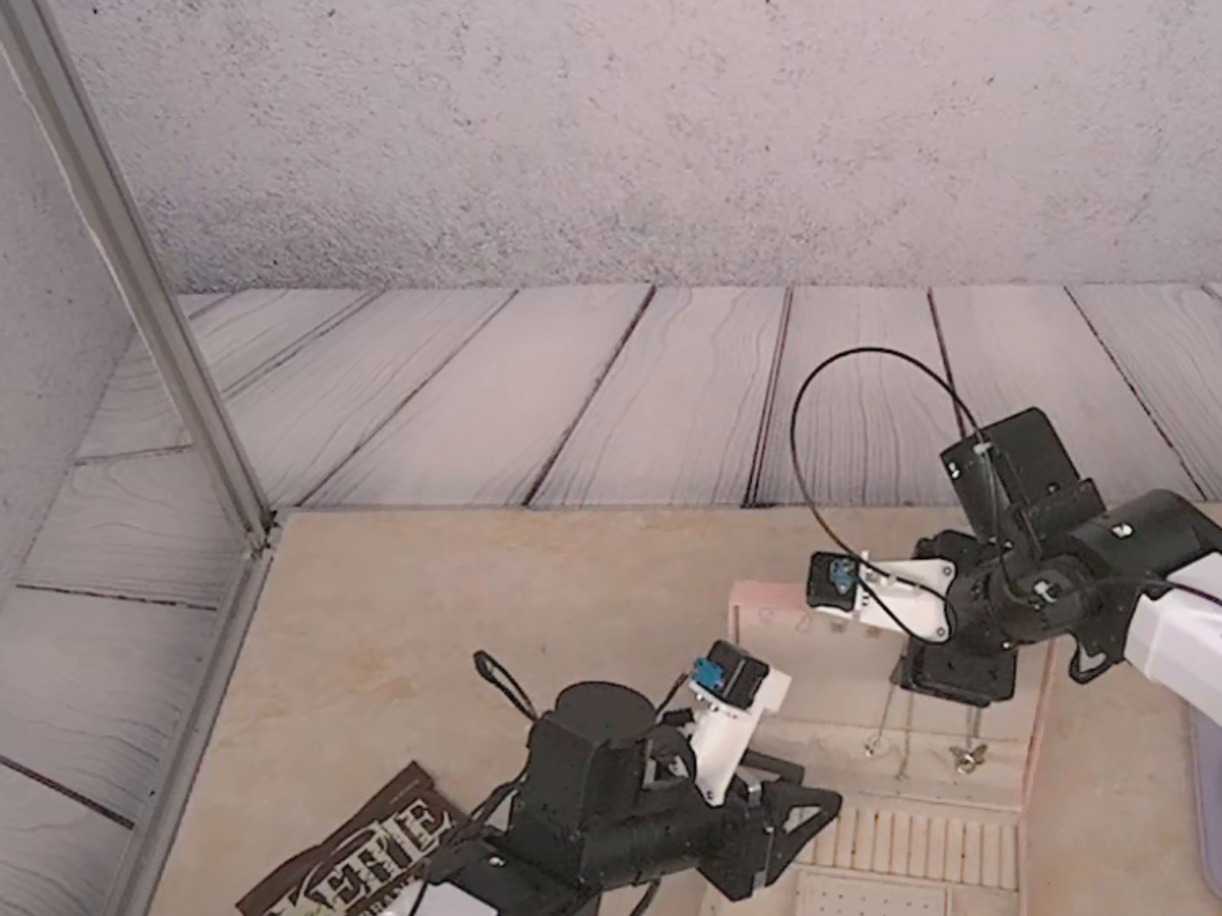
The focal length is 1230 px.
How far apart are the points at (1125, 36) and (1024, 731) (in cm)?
52.3
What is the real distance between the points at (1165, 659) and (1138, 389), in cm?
63.7
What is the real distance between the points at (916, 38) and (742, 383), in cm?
34.9
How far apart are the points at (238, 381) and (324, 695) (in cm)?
31.2
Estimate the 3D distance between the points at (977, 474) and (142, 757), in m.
0.793
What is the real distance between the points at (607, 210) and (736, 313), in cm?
14.4
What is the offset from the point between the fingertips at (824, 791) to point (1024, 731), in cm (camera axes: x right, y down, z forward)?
15.0, -3.2, 7.9
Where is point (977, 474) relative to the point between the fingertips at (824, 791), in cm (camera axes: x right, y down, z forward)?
7.9, -19.7, -13.1
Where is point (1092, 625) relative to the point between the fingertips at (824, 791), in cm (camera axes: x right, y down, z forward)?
12.8, -11.4, -19.3
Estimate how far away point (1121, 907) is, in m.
0.961
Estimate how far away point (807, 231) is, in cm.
103.7
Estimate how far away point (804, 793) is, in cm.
76.2
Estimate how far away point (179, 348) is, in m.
1.092
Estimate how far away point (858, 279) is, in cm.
107.5
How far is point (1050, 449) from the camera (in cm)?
67.2
